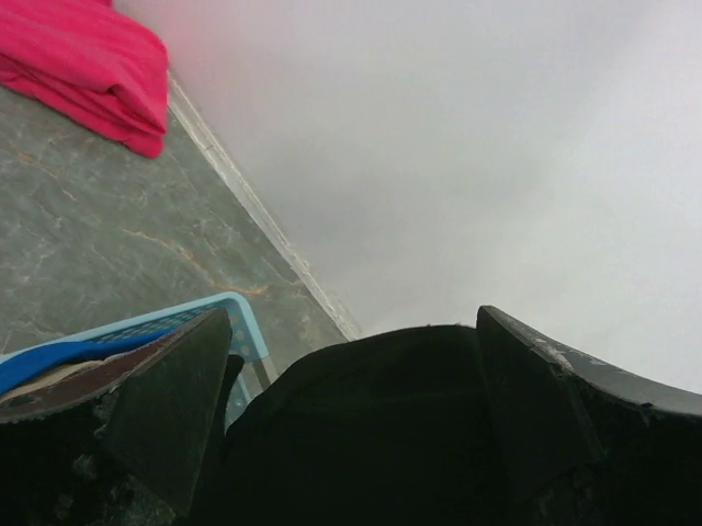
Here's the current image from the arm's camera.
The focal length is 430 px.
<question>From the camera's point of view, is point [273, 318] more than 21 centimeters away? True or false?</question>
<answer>True</answer>
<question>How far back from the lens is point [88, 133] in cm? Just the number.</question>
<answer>40.4</answer>
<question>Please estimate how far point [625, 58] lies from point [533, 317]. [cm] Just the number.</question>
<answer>29.0</answer>
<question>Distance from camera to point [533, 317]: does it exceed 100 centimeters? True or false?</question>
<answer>False</answer>
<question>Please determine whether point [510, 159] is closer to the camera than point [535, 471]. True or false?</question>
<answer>False</answer>
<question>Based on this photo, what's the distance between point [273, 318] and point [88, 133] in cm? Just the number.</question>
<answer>27.0</answer>
